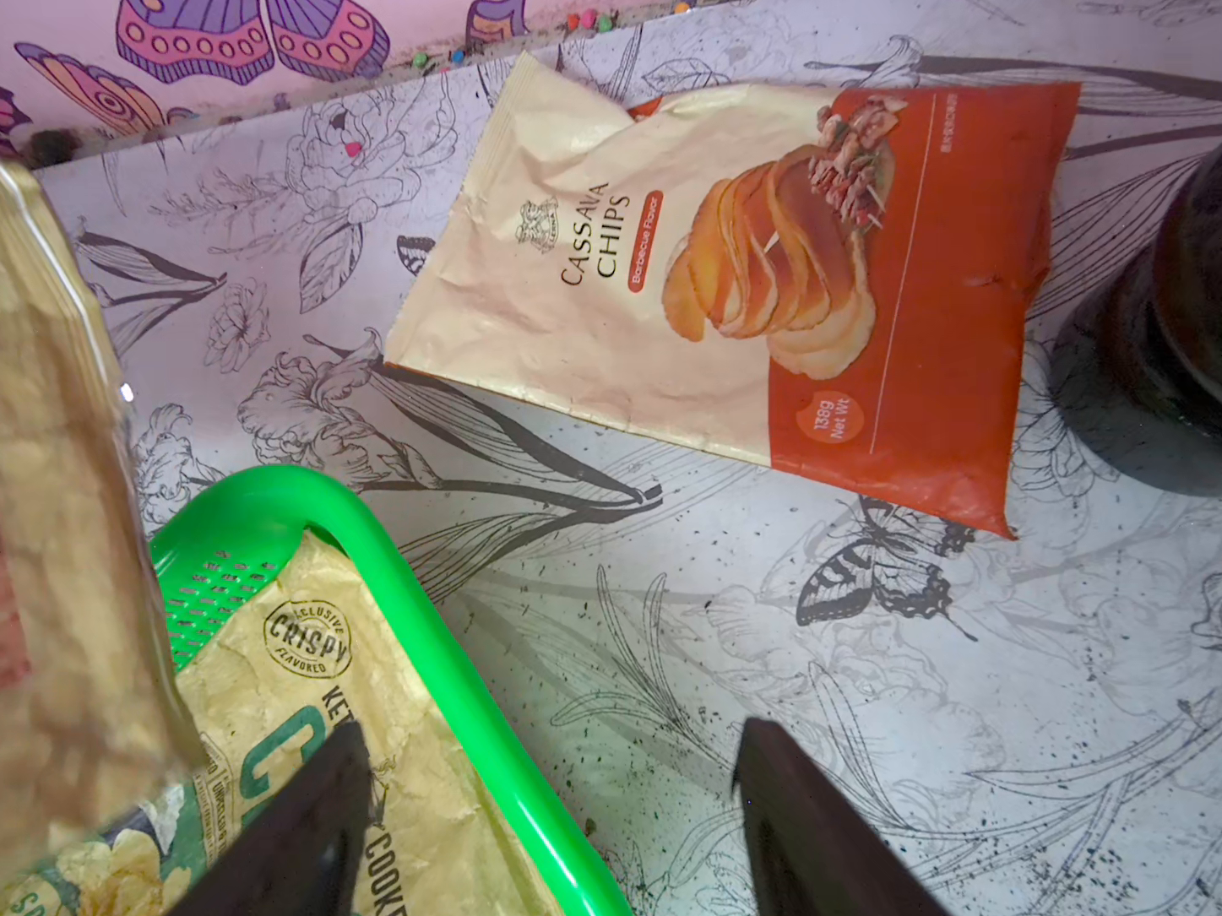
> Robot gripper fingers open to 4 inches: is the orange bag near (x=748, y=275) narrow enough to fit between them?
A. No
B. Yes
A
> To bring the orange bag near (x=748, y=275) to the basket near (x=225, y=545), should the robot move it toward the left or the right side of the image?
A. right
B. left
B
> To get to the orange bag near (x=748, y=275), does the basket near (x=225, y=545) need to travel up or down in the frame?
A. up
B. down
A
